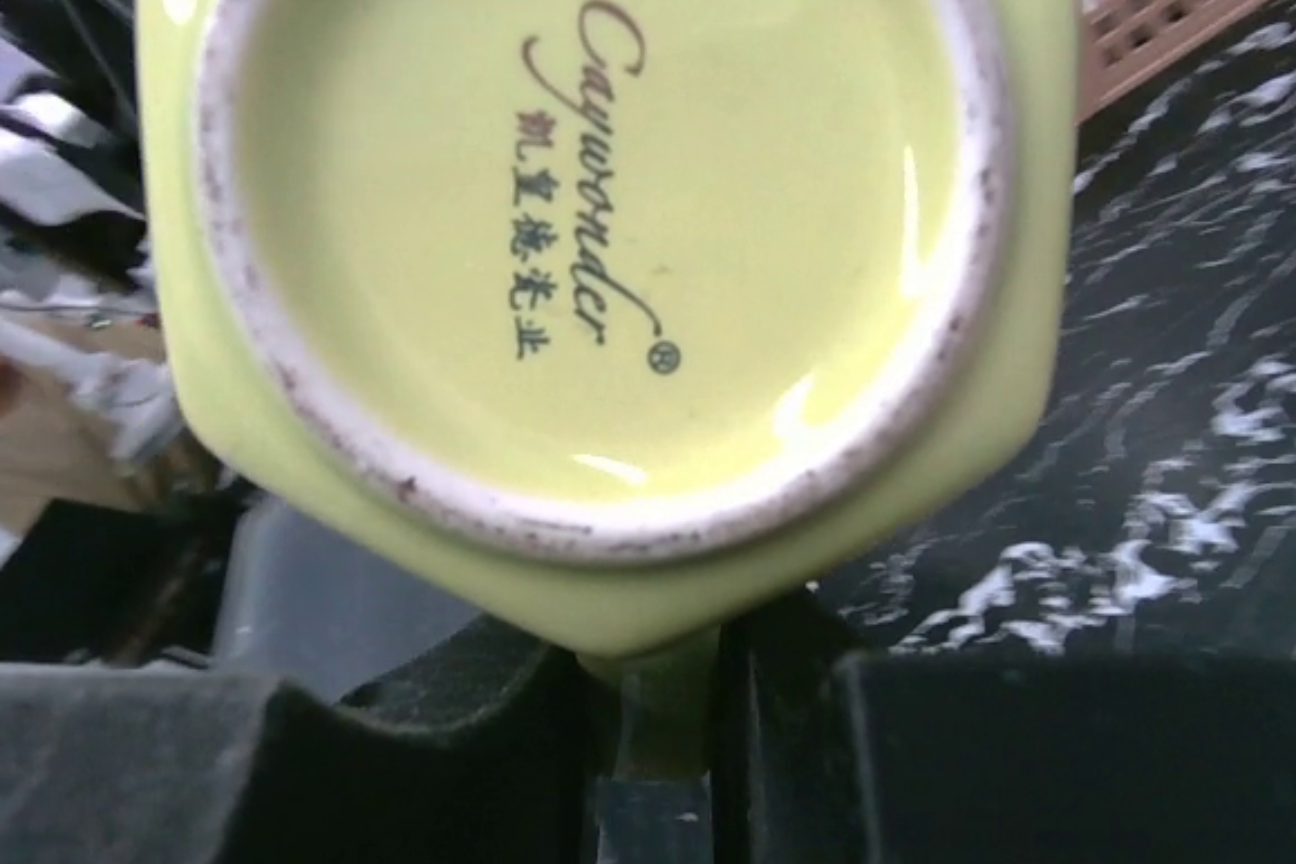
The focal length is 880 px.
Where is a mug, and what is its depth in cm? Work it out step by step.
Location: (614, 227)
Endpoints: (160, 269), (1062, 269)
Apparent size = 1062 - 160 = 902 px
Actual size ~ 7.7 cm
Distance from the camera = focal length * actual size / apparent size = 880 * 7.7 / 902 = 7.5 cm
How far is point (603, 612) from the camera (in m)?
0.08
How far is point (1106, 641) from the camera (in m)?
0.38
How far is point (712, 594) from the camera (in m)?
0.08
